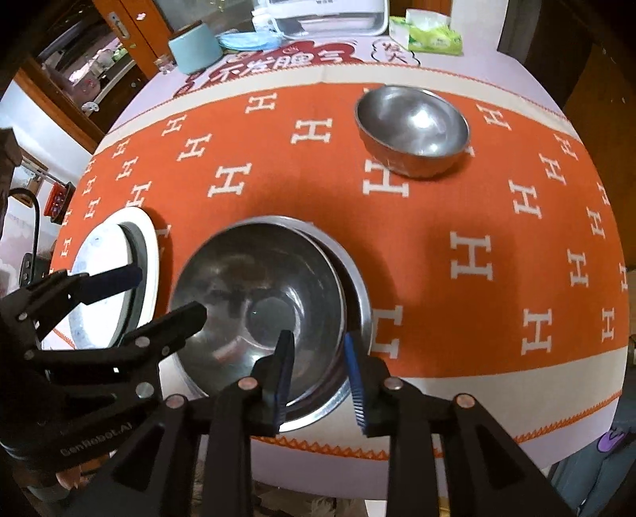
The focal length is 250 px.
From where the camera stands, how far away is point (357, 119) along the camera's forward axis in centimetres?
18.2

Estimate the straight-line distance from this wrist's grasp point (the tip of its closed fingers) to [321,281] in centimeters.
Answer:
3.9

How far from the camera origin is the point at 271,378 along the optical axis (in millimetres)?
81

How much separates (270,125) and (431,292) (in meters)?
0.276

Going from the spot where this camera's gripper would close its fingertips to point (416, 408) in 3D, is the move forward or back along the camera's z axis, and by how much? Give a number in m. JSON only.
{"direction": "back", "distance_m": 0.068}

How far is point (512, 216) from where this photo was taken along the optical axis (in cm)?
19.6

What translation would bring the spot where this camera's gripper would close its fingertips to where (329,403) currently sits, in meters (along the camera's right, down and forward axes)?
(0.005, 0.043, 0.004)

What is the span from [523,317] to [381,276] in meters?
0.153

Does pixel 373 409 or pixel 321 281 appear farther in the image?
pixel 321 281

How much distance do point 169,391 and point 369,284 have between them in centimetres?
23.3

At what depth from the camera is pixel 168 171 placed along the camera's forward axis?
11.08 inches

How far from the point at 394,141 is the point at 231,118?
246 mm

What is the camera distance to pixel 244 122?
28.2 centimetres

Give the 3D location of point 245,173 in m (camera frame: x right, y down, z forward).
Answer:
(-0.084, -0.115, 0.253)

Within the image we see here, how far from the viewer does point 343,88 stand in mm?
277

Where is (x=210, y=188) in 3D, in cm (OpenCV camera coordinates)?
(-12.9, -10.1, 25.6)

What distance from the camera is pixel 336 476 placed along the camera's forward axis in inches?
6.30

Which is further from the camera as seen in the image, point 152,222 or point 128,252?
point 152,222

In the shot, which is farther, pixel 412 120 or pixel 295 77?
pixel 295 77

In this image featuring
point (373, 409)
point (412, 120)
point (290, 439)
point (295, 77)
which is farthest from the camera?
point (295, 77)

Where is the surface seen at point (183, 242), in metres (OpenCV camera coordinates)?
(-0.153, -0.035, 0.242)

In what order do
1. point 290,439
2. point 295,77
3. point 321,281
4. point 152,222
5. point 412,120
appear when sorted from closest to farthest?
1. point 321,281
2. point 290,439
3. point 412,120
4. point 152,222
5. point 295,77

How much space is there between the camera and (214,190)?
0.254 m

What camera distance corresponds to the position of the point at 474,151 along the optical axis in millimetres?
222

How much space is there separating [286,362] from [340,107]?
0.310m

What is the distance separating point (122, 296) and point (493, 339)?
366 millimetres

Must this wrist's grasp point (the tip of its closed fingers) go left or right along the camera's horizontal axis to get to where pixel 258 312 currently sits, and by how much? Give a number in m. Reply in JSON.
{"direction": "left", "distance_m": 0.049}
